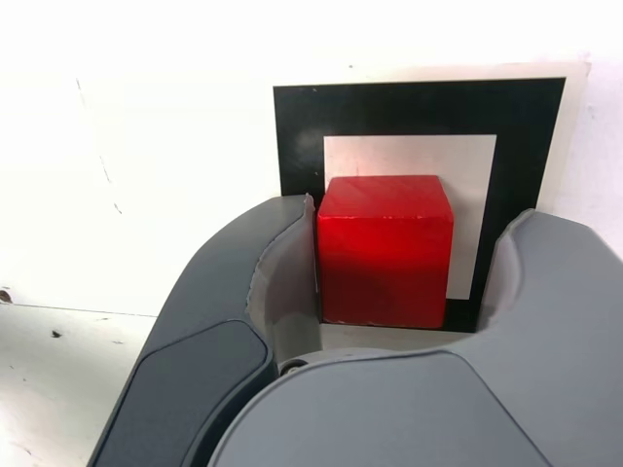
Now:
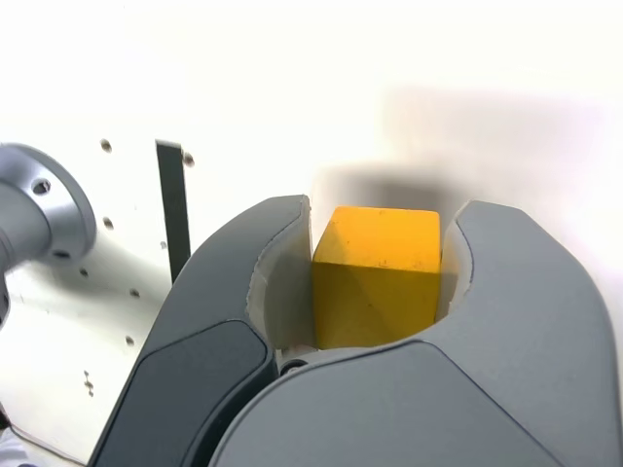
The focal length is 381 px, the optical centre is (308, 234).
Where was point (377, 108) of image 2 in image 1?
out of view
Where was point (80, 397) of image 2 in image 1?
out of view
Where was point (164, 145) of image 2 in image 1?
out of view
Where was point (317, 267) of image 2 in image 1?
moved
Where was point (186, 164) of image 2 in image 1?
out of view
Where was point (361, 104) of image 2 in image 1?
out of view
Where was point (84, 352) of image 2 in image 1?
out of view
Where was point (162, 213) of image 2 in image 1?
out of view
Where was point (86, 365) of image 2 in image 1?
out of view
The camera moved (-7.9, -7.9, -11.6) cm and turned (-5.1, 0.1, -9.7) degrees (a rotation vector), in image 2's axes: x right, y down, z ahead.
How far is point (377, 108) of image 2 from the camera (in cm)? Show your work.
In image 1: out of view, so can't triangulate
Depth ≈ 21.2 cm
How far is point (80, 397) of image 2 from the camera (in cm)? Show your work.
In image 1: out of view, so can't triangulate
Depth ≈ 44.9 cm
